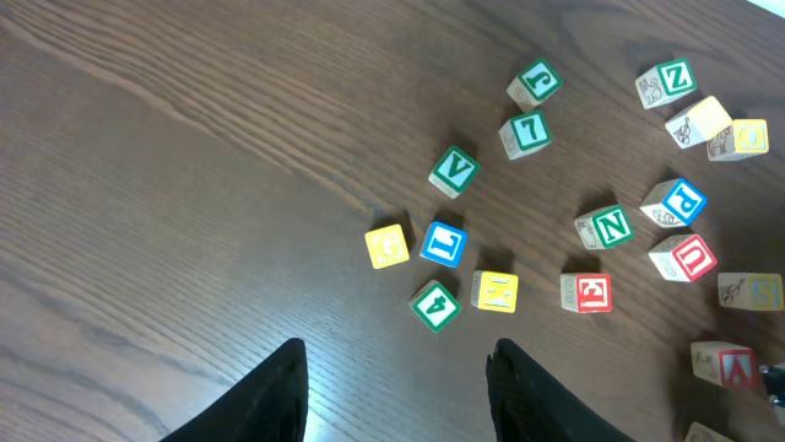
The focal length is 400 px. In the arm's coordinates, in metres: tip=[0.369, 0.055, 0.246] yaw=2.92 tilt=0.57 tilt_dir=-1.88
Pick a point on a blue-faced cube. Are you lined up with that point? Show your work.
Blue-faced cube: at (445, 238)
Going straight down, the gripper lands at: (377, 293)
Offset right in the picture ≈ 0.054 m
Offset up in the picture ≈ 0.047 m
Picture right, in the arm's axes = (cos(yaw), sin(yaw)) = (cos(2.92), sin(2.92)) = (-0.976, 0.220)
Picture up, in the arm's axes = (-sin(yaw), cos(yaw)) = (-0.220, -0.976)
Move = offset right × picture right + offset up × picture up = 0.054 × (-0.976, 0.220) + 0.047 × (-0.220, -0.976) = (-0.063, -0.034) m
Target = tip + move = (0.369, 0.055) + (-0.063, -0.034) = (0.306, 0.021) m
Distance to move = √((-0.063)² + (-0.034)²) = 0.072 m
Lined up (within 0.02 m)? 0.072 ≥ 0.02, so no
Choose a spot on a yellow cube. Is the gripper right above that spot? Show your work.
Yellow cube: at (385, 240)
Going straight down, the gripper lands at: (377, 293)
Offset right in the picture ≈ 0.005 m
Offset up in the picture ≈ 0.045 m
Picture right, in the arm's axes = (cos(yaw), sin(yaw)) = (cos(2.92), sin(2.92)) = (-0.976, 0.220)
Picture up, in the arm's axes = (-sin(yaw), cos(yaw)) = (-0.220, -0.976)
Move = offset right × picture right + offset up × picture up = 0.005 × (-0.976, 0.220) + 0.045 × (-0.220, -0.976) = (-0.015, -0.043) m
Target = tip + move = (0.369, 0.055) + (-0.015, -0.043) = (0.354, 0.012) m
Distance to move = √((-0.015)² + (-0.043)²) = 0.046 m
Lined up (within 0.02 m)? 0.046 ≥ 0.02, so no
